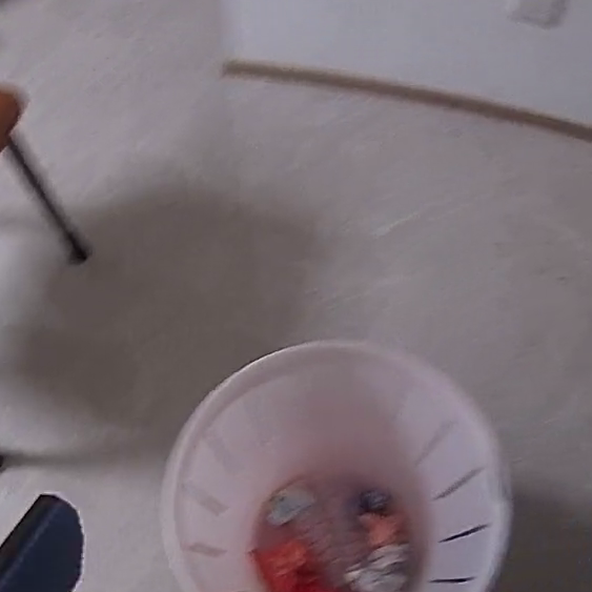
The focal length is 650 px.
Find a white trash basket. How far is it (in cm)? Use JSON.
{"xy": [355, 410], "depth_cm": 60.0}
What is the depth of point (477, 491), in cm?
50.9
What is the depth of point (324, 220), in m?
1.246
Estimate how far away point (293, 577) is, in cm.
66.3
